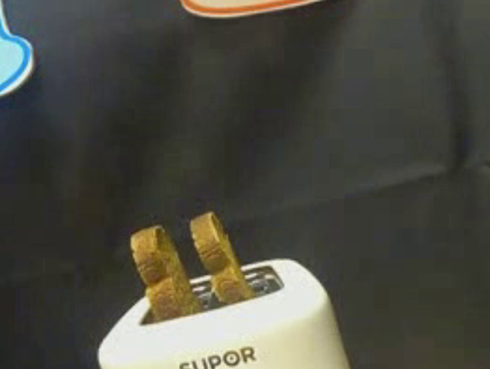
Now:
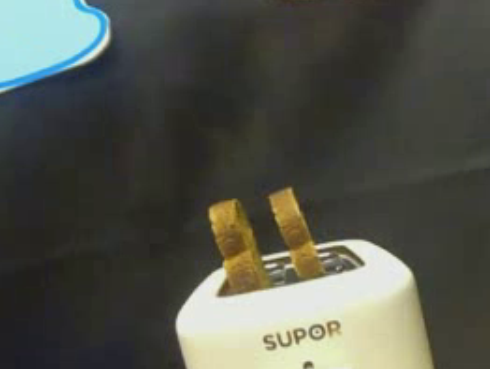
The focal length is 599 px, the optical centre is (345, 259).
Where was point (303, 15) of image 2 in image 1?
[226, 34]
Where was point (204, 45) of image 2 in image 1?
[129, 68]
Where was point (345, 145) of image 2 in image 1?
[271, 163]
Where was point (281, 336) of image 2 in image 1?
[197, 363]
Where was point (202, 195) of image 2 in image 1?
[130, 221]
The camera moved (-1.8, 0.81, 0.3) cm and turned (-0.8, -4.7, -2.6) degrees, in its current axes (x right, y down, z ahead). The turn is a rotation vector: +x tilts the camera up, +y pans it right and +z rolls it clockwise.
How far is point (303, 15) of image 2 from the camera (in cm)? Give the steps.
In image 1: (226, 34)
Lens distortion: too large to triangulate
Estimated depth ≈ 46.4 cm
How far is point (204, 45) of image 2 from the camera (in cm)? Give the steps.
In image 1: (129, 68)
Lens distortion: too large to triangulate
Estimated depth ≈ 45.8 cm
